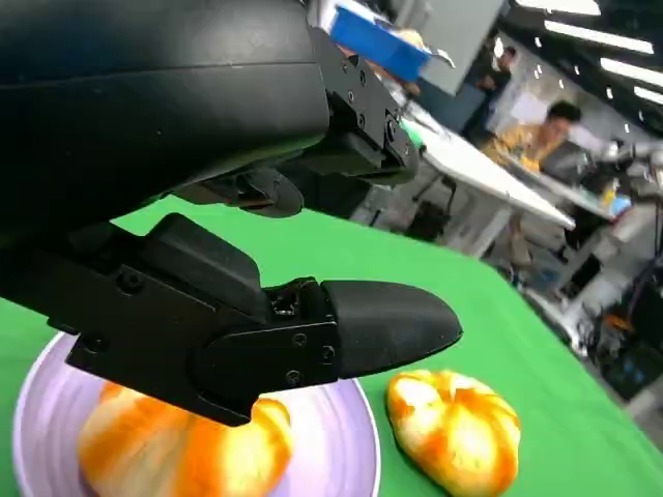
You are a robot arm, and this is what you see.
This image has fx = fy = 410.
Give a pixel on the plate, and its distance along the optical axis in centimeters.
<364, 441>, 26.3 centimeters
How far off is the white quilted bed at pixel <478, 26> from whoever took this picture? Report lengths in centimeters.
There isn't a white quilted bed in this view.
Estimate the camera's range to the surface at <391, 278>. Report lengths in centimeters.
Around 50.8 centimeters.
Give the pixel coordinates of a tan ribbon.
This image doesn't seem to have a tan ribbon in it.
Check which of the surface at <604, 338> and the surface at <361, 462> is farther from the camera.
The surface at <604, 338> is more distant.
